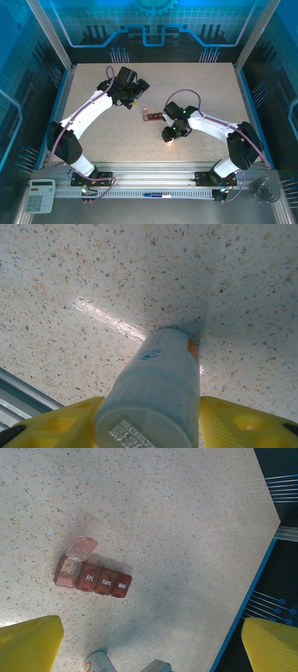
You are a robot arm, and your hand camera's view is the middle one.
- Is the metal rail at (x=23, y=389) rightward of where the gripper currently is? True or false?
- false
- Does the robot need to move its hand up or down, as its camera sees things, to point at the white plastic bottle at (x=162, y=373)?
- up
